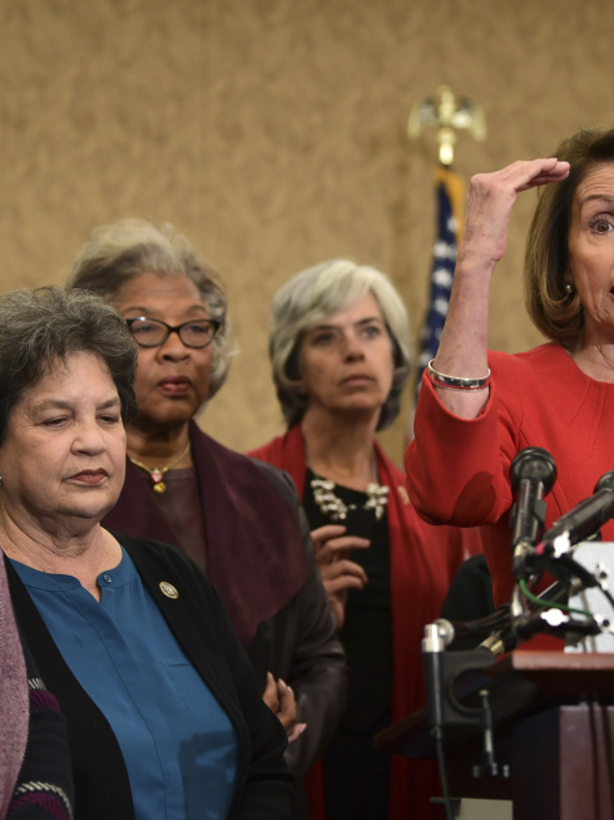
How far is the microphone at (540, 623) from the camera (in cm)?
332.1
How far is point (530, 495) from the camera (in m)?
3.38
